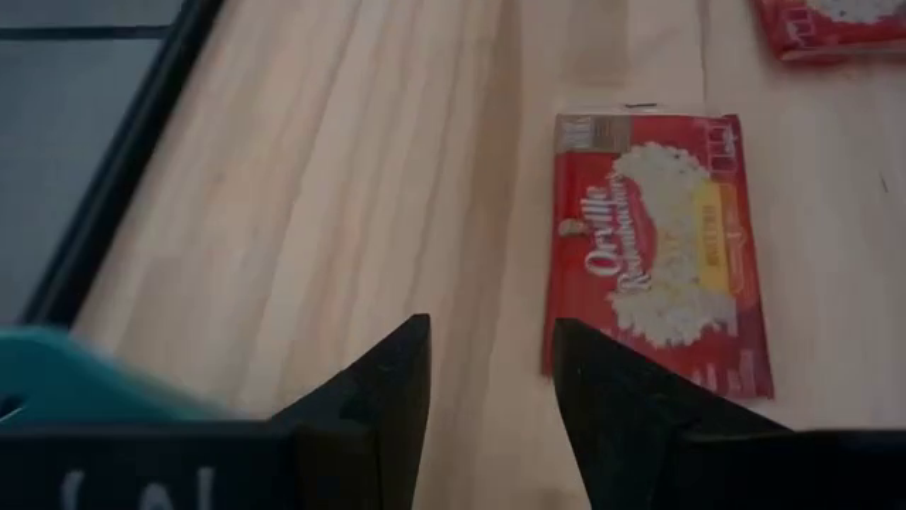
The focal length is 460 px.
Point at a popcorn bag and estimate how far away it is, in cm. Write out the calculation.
Location: (653, 257)
Edge pixels: (552, 252), (753, 257)
Apparent span = √((753 - 552)² + (257 - 252)²) = 201 px
Real span ≈ 10.4 cm
Depth = focal length · real span / apparent span = 460 · 10.4 / 201 = 23.8 cm
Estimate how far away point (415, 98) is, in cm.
32.4
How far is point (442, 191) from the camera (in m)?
0.29
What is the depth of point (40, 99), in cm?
178.5
